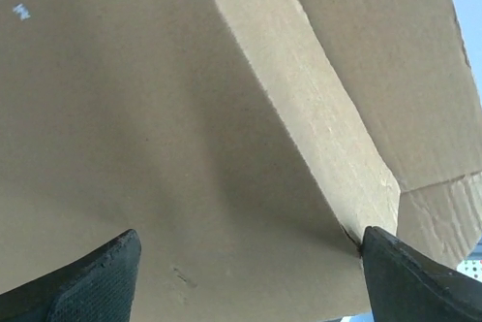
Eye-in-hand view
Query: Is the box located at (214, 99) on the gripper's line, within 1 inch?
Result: Nope
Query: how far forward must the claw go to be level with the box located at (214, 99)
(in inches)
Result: Around 0.6 inches
